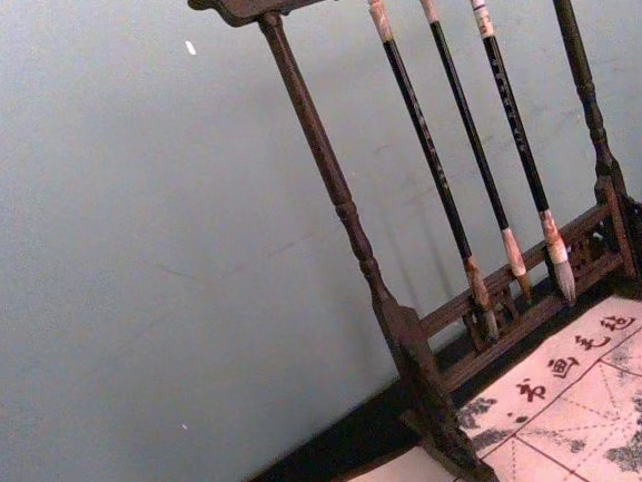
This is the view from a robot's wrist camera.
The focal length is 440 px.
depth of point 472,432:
27 centimetres
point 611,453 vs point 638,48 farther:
Point 638,48
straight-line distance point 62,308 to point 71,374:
5 centimetres
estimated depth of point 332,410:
43 centimetres
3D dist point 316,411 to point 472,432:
19 centimetres
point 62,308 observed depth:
33 centimetres
